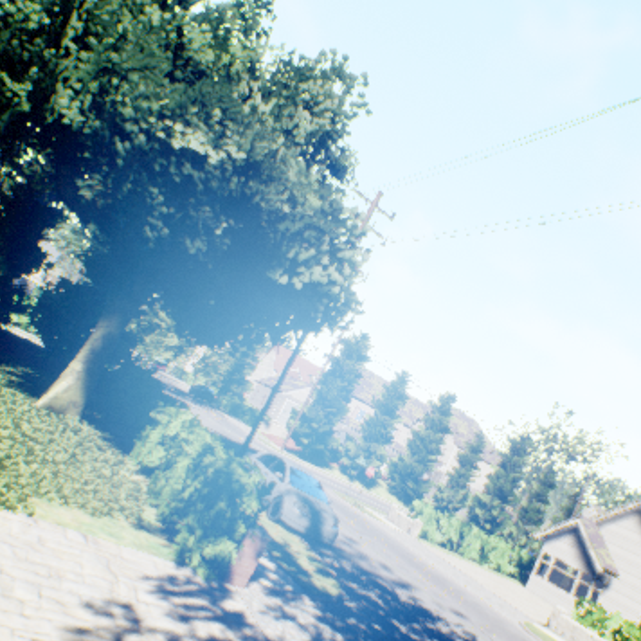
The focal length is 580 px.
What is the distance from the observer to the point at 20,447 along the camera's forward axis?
11.8 m

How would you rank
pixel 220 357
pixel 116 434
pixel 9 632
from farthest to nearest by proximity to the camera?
pixel 220 357, pixel 116 434, pixel 9 632

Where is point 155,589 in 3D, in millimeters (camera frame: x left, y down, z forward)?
(2238, 3741, 7972)

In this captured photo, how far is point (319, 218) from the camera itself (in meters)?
15.2

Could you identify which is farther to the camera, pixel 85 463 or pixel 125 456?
pixel 125 456

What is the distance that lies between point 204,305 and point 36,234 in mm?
12418

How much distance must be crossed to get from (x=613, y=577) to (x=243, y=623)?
29321 millimetres

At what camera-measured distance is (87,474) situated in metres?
11.9

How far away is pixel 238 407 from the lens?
2496 inches

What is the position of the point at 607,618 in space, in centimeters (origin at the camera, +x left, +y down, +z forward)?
(-1121, 1167, 2046)

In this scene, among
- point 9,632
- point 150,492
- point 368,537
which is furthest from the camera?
point 368,537

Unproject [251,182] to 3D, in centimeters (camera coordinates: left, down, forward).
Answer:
(147, -301, 1348)

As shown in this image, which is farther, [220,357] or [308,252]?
[220,357]

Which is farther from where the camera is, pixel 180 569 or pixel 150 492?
pixel 150 492

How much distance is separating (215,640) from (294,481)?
9637 millimetres

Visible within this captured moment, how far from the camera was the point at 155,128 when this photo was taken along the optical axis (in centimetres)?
1269

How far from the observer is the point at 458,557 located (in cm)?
3177

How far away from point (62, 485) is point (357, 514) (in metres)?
20.4

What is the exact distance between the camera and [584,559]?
99.4 feet

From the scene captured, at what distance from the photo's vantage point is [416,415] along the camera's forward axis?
7565 cm

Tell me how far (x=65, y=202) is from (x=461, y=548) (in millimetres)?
27877

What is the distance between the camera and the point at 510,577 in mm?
35368

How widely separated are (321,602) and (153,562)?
347 cm
